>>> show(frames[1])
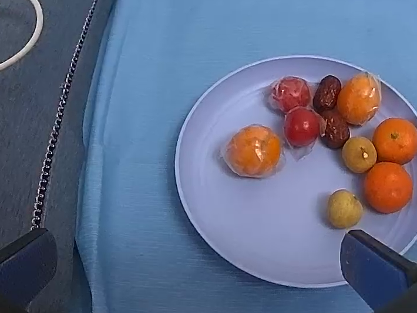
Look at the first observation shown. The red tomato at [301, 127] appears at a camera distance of 31.8 cm.
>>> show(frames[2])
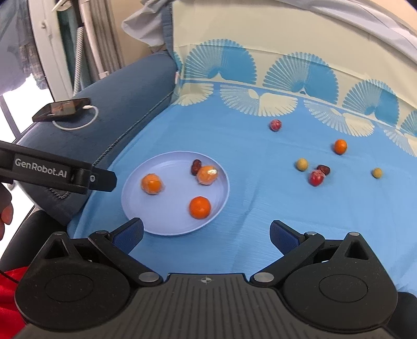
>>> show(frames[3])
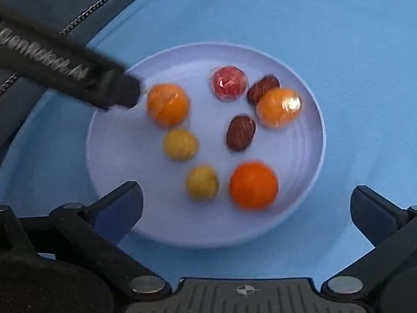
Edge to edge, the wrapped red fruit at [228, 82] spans 3.2 cm.
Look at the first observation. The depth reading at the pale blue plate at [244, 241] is 29.6 cm.
